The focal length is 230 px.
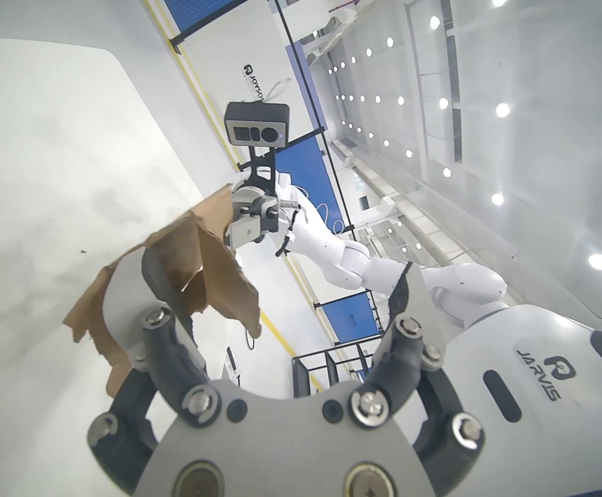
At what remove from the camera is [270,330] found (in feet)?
7.200

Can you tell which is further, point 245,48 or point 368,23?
point 368,23

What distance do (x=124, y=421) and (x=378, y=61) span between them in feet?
23.422

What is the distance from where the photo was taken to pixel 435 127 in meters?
4.503

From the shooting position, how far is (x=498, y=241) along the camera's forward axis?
4.093 metres

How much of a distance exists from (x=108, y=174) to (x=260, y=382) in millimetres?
1772

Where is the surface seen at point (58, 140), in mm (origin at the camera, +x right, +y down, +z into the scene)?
(-301, -148, 270)

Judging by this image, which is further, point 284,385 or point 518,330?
point 284,385

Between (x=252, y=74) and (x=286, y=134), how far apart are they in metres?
2.721

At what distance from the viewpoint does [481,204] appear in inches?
164.56

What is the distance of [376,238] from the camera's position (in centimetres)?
636.0

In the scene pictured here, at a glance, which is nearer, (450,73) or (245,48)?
(245,48)

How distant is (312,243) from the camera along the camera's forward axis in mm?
457

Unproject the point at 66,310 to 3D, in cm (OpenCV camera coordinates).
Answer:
(-23.9, 6.3, 22.8)

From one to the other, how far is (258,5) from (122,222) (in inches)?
111.36

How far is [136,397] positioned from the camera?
2.74 inches

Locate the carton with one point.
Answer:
[211, 264]

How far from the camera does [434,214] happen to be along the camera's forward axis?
17.585 feet
